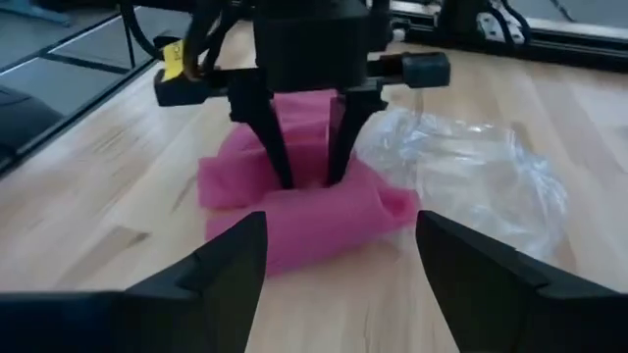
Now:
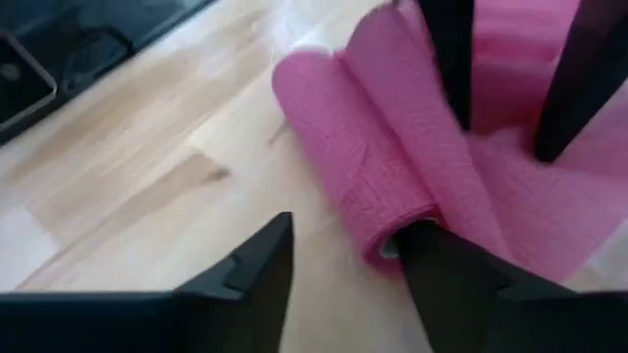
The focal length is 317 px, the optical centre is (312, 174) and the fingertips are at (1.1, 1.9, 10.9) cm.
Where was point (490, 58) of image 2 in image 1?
[292, 142]
